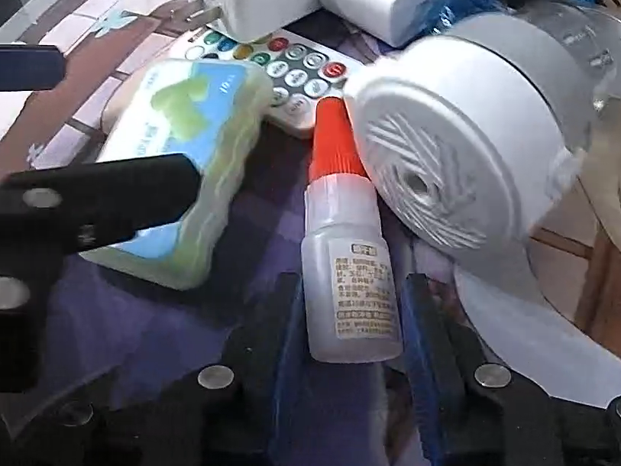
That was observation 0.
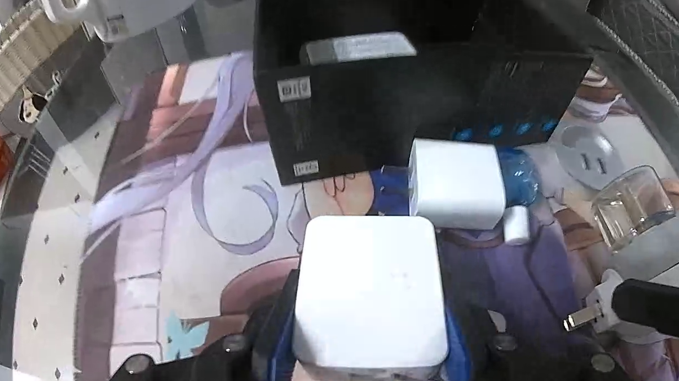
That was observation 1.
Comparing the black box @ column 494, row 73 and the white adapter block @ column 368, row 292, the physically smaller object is the white adapter block.
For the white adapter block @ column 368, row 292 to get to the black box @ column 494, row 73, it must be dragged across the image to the right.
